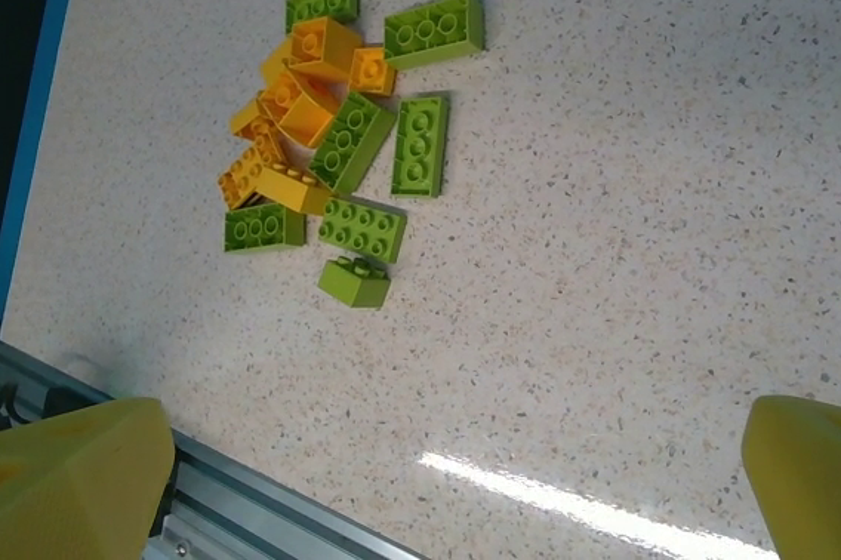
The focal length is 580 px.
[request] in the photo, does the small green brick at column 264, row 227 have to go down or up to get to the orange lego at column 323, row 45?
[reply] Up
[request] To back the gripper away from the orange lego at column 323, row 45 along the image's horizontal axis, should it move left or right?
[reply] Right
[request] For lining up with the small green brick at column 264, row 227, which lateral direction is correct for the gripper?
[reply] Left
